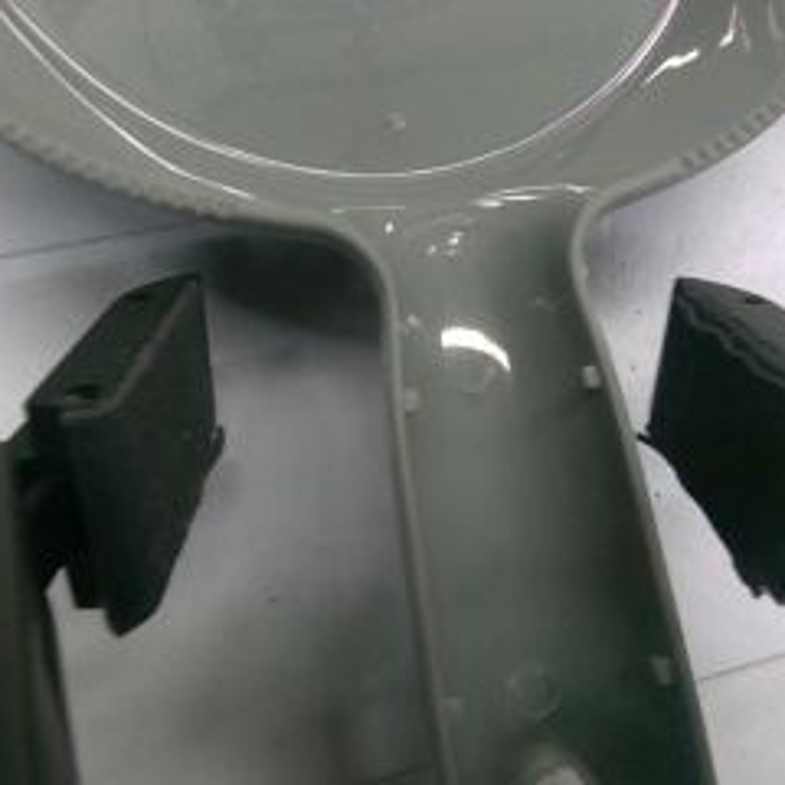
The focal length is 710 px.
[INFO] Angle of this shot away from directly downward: 13°
